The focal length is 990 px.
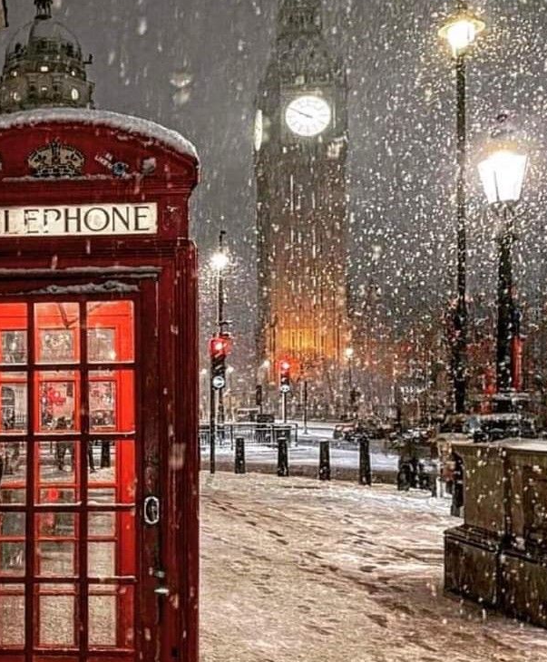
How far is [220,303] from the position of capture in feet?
119

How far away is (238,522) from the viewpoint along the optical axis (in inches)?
522

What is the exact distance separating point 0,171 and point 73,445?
3.86ft

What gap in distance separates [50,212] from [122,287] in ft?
1.43

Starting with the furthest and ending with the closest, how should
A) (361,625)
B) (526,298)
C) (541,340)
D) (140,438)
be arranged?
(526,298)
(541,340)
(361,625)
(140,438)

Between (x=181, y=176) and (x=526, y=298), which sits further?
(x=526, y=298)

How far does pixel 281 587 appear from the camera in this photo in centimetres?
873

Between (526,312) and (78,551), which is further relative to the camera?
(526,312)

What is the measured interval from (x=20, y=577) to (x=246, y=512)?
10.5 m

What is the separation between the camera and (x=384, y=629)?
280 inches

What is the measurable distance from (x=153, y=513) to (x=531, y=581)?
396 centimetres

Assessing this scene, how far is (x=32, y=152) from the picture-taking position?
414 centimetres

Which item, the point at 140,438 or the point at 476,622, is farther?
the point at 476,622

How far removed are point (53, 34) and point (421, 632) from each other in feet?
236

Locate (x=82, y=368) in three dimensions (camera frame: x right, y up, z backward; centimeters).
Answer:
(-78, -15, -404)

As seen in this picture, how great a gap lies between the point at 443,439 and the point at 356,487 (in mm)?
3897

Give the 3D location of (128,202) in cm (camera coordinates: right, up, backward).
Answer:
(-60, 53, -412)

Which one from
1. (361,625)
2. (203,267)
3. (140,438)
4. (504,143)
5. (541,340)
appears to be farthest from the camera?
(203,267)

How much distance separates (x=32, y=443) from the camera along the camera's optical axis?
4.08 m

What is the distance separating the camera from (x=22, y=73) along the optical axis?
232 ft

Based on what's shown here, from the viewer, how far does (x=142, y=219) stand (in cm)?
411

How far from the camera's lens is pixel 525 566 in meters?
7.15

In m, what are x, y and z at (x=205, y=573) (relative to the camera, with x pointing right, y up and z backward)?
(-0.64, -2.27, -9.29)
